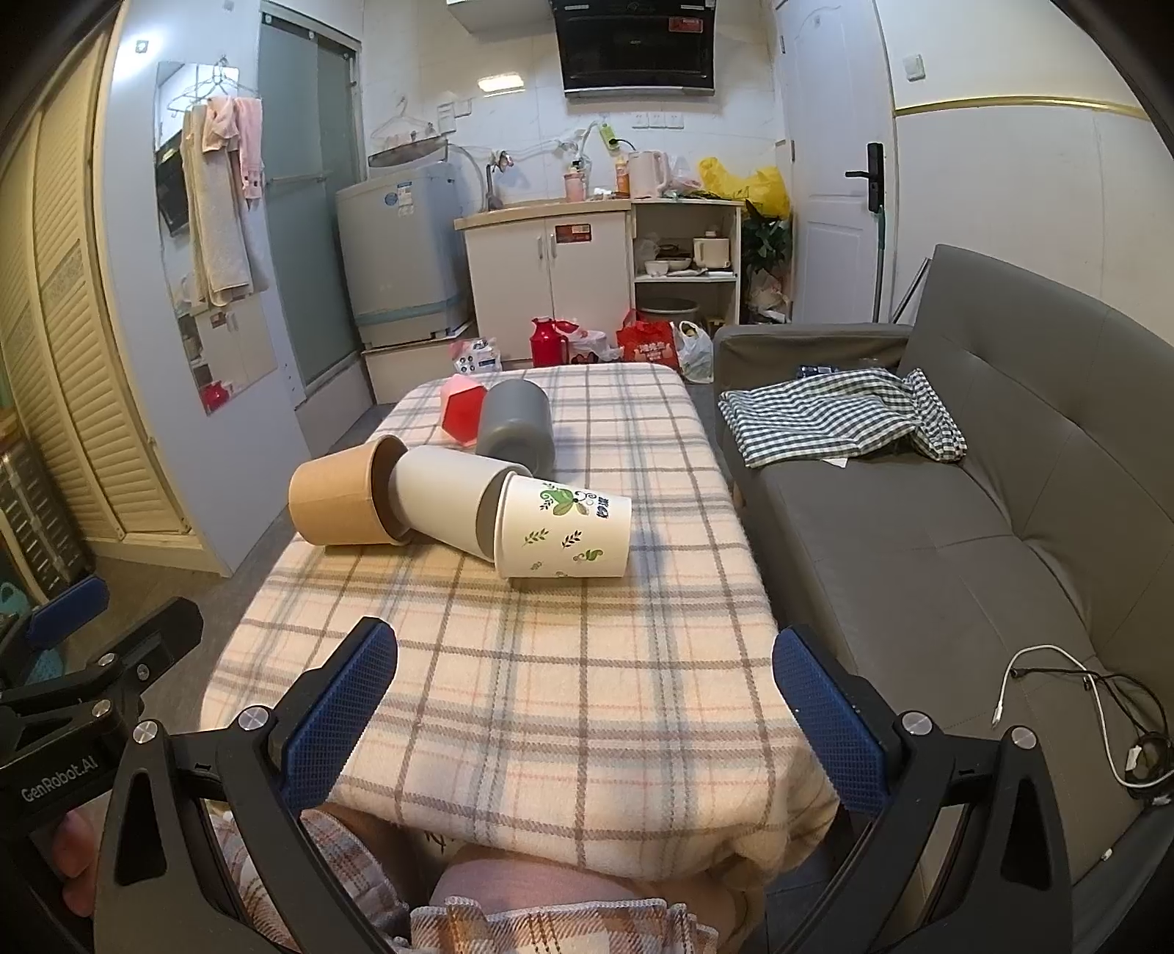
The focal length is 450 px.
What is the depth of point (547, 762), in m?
0.195
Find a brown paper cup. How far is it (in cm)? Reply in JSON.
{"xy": [340, 501], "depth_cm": 29.5}
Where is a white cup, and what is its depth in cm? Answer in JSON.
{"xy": [552, 528], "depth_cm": 26.7}
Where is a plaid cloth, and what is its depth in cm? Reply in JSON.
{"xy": [845, 412], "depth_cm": 80.2}
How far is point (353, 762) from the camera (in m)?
0.188
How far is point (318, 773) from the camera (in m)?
0.062
